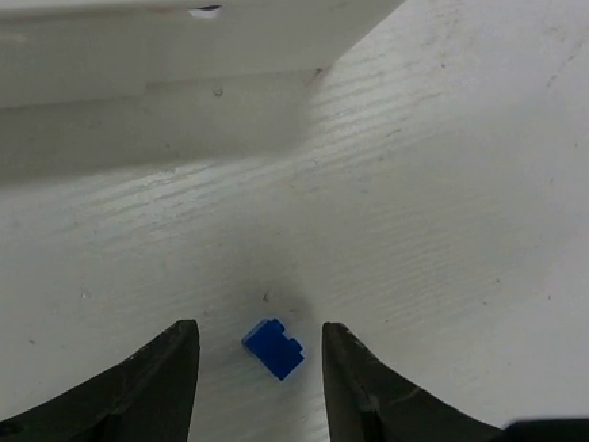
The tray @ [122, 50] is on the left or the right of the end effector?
left
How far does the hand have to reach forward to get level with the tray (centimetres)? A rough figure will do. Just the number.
3
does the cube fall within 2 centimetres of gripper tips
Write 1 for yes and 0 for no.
1
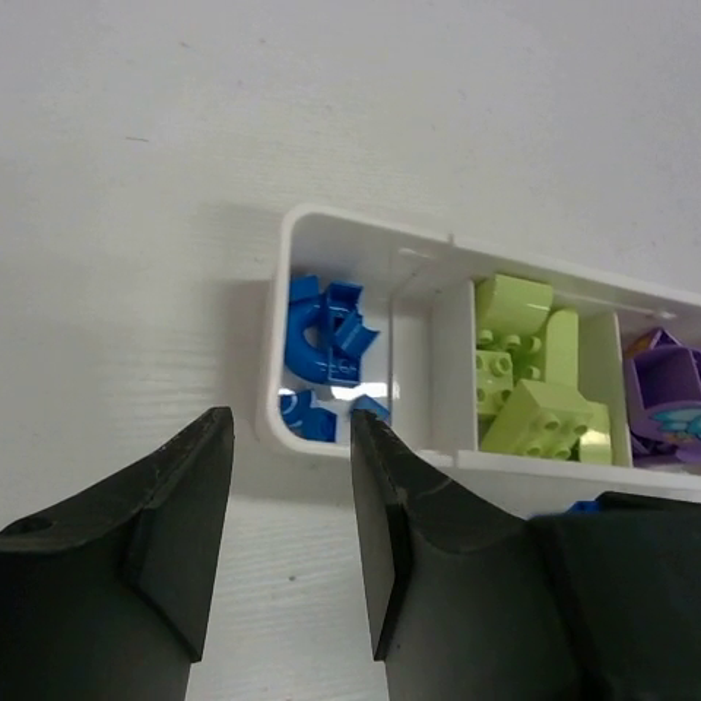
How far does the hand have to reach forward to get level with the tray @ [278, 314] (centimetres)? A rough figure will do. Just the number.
6
